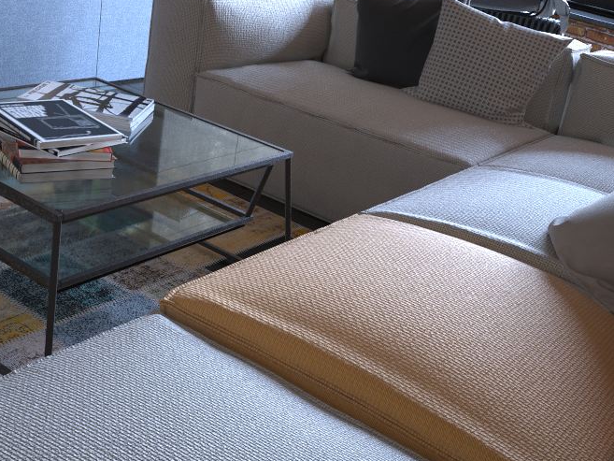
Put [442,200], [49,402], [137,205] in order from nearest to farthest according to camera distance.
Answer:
[49,402], [442,200], [137,205]

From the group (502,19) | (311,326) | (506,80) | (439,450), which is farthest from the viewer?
(502,19)

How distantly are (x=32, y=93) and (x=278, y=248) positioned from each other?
87 cm

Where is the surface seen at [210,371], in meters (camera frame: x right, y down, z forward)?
(-0.14, 0.21, 1.23)

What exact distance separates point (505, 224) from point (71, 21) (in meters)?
2.51

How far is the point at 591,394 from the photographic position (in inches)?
52.7

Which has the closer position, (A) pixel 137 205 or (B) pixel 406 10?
(A) pixel 137 205

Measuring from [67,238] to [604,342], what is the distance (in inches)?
46.9

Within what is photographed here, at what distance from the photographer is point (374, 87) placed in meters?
3.04

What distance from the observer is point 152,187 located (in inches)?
68.9

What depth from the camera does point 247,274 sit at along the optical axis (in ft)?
5.04

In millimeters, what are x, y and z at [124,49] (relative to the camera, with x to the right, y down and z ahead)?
(-888, -884, 3999)

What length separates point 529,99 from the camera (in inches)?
117

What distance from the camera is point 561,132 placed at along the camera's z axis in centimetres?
306

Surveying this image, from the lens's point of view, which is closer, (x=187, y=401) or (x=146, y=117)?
(x=187, y=401)

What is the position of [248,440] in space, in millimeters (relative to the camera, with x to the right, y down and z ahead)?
(-76, 270, 1062)

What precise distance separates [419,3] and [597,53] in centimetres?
66

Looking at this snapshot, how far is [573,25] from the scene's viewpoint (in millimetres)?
5611

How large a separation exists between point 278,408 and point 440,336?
33 cm

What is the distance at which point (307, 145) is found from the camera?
2.78 metres

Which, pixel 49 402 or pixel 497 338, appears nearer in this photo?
pixel 49 402

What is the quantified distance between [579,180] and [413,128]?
1.82 ft

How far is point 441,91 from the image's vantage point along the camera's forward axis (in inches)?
116
